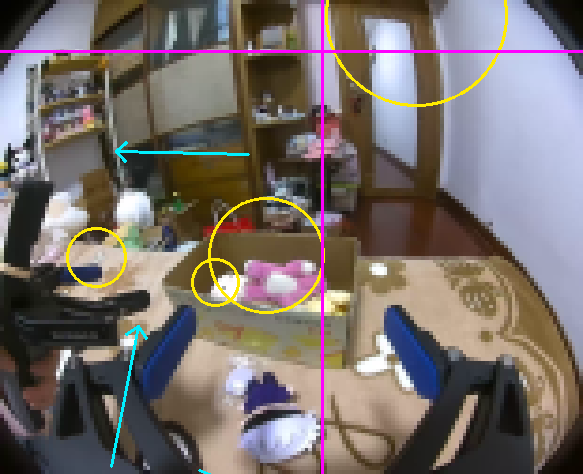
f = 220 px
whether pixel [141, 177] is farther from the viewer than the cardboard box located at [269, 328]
yes
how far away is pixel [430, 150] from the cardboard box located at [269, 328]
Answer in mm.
The 3D distance between the cardboard box located at [269, 328] and pixel [430, 150] comes to 2027 millimeters.
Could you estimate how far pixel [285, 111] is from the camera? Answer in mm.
The photo places pixel [285, 111] at a depth of 1296 millimeters.
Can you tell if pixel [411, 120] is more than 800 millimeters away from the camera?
yes
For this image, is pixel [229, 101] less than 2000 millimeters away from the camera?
yes
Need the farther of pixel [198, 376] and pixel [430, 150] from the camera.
Ranking pixel [198, 376] and pixel [430, 150] by depth, the farther comes out as pixel [430, 150].
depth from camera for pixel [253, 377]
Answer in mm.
From the viewpoint of this photo, pixel [253, 377] is 242 millimeters away.
